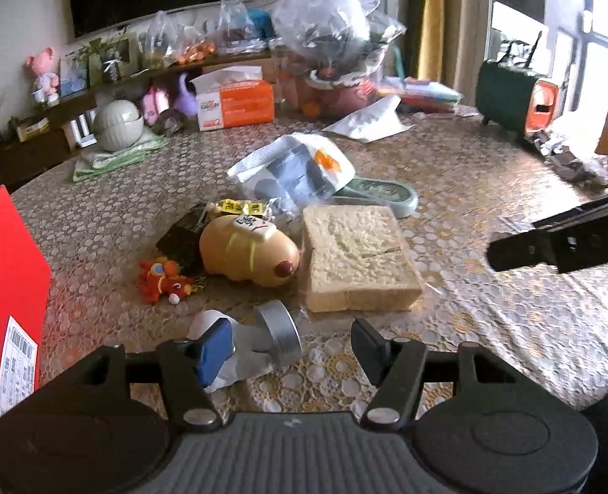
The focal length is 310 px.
Query: What is the distance between the camera and the surface at (x=59, y=317)?
Result: 204 mm
Query: Find the distance between the table at pixel (x=504, y=331) and the camera.
Result: 196 mm
Query: What's the difference between how far the surface at (x=318, y=219) is and how far the surface at (x=389, y=270) is from the camera?
Result: 41 mm
Query: What's the length of the vector from the surface at (x=242, y=113) to the table at pixel (x=504, y=331)?
Result: 483 mm
Query: 700 mm: is the surface at (x=122, y=95) farther than that from the camera?
Result: Yes
Query: Quick one: depth of the surface at (x=242, y=113)?
Result: 488 mm
Query: How far does the camera sit from the surface at (x=76, y=112)?
Result: 1339 mm
